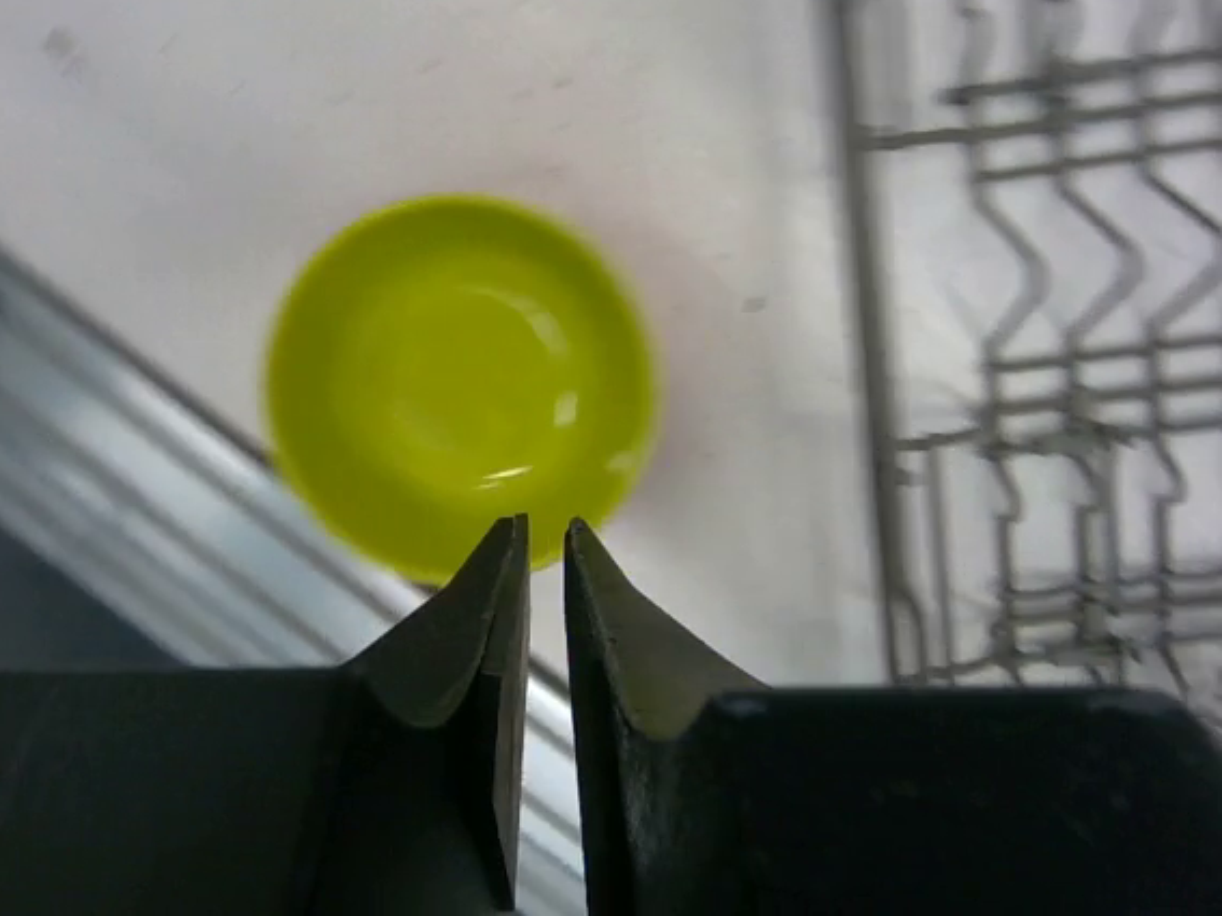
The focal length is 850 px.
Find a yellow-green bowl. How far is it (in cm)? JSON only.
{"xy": [457, 376], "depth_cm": 29.1}
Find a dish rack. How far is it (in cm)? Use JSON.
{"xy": [1022, 74], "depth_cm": 29.8}
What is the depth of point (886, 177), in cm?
30.9
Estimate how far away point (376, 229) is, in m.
0.244
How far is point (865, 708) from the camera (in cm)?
3.4
